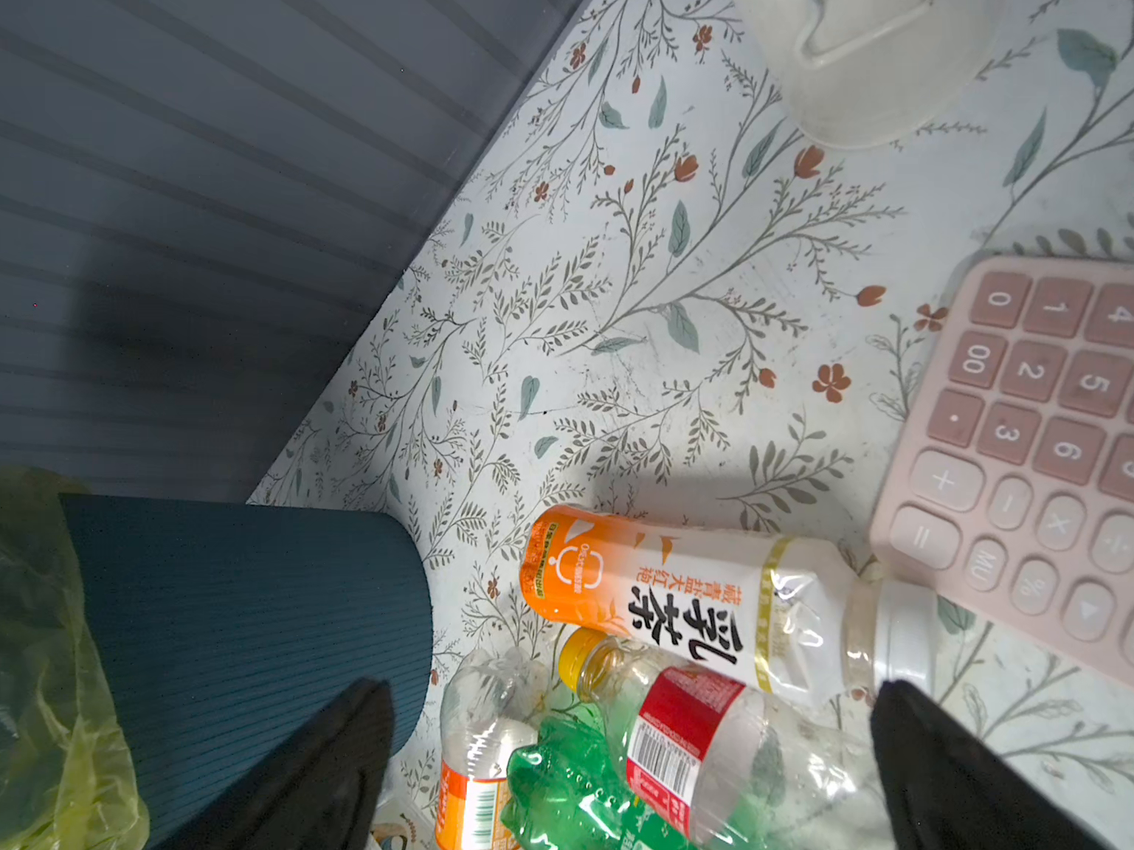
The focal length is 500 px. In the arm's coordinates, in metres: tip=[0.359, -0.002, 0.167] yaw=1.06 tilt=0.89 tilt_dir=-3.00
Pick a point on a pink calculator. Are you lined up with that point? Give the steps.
Pink calculator: pixel (1118, 494)
Spot straight below the gripper: (811, 622)
Offset right in the picture ≈ 0.090 m
Offset up in the picture ≈ 0.040 m
Picture right, in the arm's axes = (cos(yaw), sin(yaw)) = (cos(1.06), sin(1.06)) = (0.489, 0.872)
Picture up, in the arm's axes = (-sin(yaw), cos(yaw)) = (-0.872, 0.489)
Move = offset right * picture right + offset up * picture up = 0.090 * (0.489, 0.872) + 0.040 * (-0.872, 0.489) = (0.009, 0.098) m
New position = tip + move = (0.359, -0.002) + (0.009, 0.098) = (0.368, 0.096) m
Distance to move = sqrt(0.009^2 + 0.098^2) = 0.098 m
Lined up (within 0.02 m)? 0.098 >= 0.02, so no
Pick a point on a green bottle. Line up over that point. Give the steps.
Green bottle: pixel (587, 829)
Spot straight below the gripper: (811, 622)
Offset right in the picture ≈ -0.120 m
Offset up in the picture ≈ -0.103 m
Picture right, in the arm's axes = (cos(yaw), sin(yaw)) = (cos(1.06), sin(1.06)) = (0.489, 0.872)
Picture up, in the arm's axes = (-sin(yaw), cos(yaw)) = (-0.872, 0.489)
Move = offset right * picture right + offset up * picture up = -0.120 * (0.489, 0.872) + (-0.103) * (-0.872, 0.489) = (0.031, -0.155) m
New position = tip + move = (0.359, -0.002) + (0.031, -0.155) = (0.390, -0.157) m
Distance to move = sqrt(0.031^2 + (-0.155)^2) = 0.158 m
Lined up to begin with (within 0.02 m)? 0.158 >= 0.02, so no
